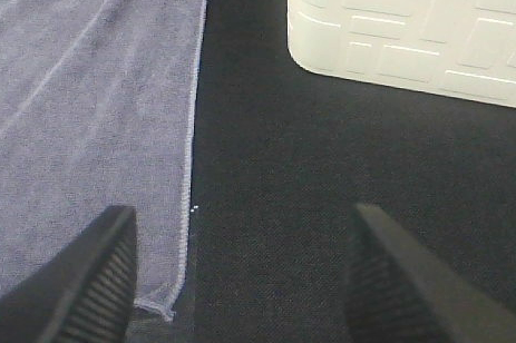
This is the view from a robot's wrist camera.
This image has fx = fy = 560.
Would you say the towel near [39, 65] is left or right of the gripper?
Left
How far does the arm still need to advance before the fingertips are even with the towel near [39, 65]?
Roughly 13.9 in
